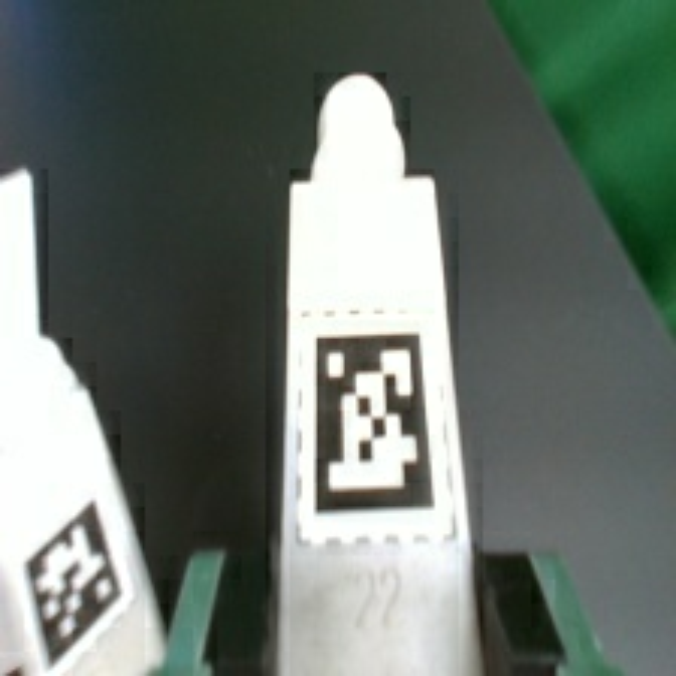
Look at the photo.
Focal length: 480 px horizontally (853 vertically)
distance from camera to the spot at pixel 221,37 (cm) ... 25.7
distance from camera to the spot at pixel 245,393 (cm) ... 18.7
distance from camera to the spot at pixel 242,508 (cm) ... 17.2
distance from camera to the spot at pixel 61,303 (cm) ... 19.6
distance from camera to the spot at pixel 517,233 (cm) ... 22.0
distance from camera to the spot at pixel 291,52 (cm) ... 25.5
